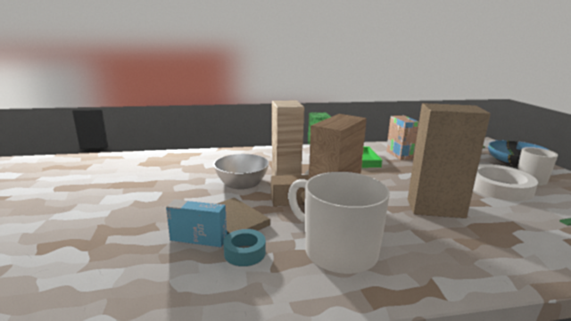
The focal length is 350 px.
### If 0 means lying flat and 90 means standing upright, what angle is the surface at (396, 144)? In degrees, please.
~90 degrees

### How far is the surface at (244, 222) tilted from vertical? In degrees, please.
~90 degrees

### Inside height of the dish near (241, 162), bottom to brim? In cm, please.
~3.2 centimetres

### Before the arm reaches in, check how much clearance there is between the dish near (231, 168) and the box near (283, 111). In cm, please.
~1.0 centimetres

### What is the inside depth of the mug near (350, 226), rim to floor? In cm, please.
~8.3 centimetres

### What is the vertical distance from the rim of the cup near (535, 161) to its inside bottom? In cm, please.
~5.2 centimetres

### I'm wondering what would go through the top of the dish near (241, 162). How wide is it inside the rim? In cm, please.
~9.4 centimetres

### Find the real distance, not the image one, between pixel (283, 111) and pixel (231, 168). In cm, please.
~15.7 centimetres

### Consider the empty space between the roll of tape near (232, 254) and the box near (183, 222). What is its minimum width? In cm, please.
~0.7 centimetres

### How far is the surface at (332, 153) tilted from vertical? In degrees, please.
~0 degrees

